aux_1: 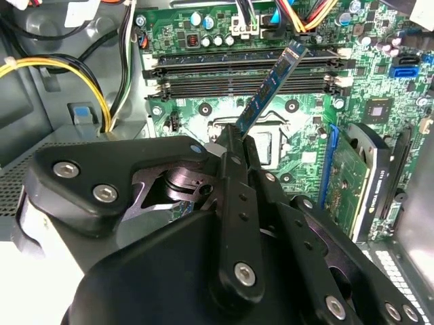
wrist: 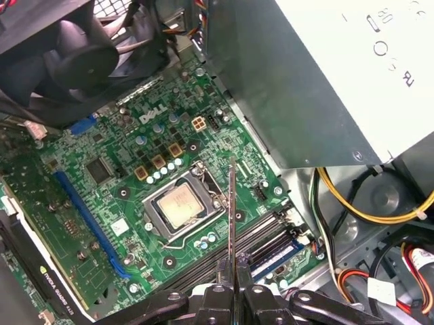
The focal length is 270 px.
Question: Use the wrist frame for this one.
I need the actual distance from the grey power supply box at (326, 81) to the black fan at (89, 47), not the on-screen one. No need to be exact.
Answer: 12 centimetres

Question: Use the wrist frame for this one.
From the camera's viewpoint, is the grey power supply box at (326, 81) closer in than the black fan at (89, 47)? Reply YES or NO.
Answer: YES

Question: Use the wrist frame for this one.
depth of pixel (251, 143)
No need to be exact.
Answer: 25 centimetres

